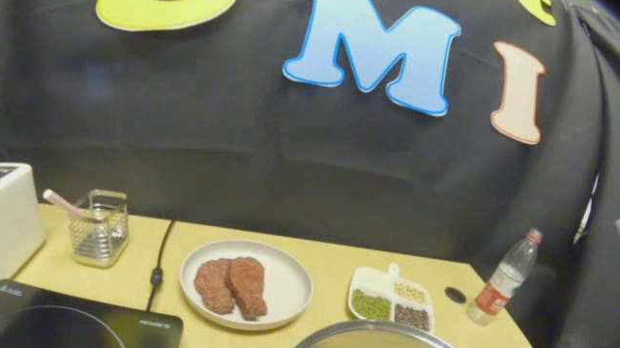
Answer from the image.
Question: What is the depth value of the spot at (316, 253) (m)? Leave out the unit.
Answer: 0.64

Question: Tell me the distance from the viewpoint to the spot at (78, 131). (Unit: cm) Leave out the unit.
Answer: 53

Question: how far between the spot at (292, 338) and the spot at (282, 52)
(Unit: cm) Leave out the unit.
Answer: 57

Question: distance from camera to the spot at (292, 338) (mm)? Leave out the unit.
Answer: 376

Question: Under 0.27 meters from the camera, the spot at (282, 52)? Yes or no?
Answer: no

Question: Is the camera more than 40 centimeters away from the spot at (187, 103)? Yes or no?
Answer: yes

